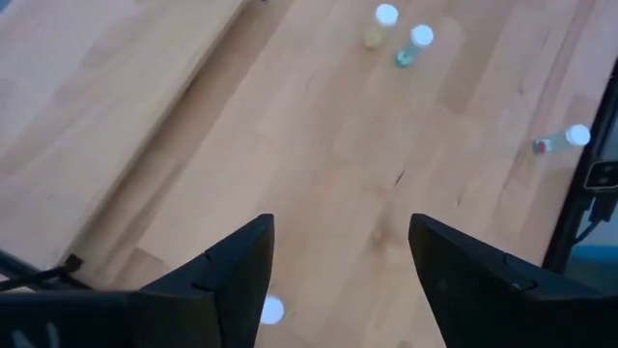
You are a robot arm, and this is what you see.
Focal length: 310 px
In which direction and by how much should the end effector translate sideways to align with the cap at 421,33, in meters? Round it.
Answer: 0.12 m to the right or so.
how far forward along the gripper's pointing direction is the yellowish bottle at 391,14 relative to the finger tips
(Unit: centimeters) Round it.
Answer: That'd be 32 cm.
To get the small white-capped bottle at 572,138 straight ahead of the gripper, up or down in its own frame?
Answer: Move down.
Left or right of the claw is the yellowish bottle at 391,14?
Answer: Should be right.
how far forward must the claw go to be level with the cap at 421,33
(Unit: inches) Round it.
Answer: 13 in in the pointing direction.
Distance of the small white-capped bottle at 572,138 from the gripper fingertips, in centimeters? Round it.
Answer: My estimate: 43 cm.
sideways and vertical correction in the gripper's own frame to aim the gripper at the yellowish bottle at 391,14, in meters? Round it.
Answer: You'd move 0.09 m to the right and 0.11 m up.
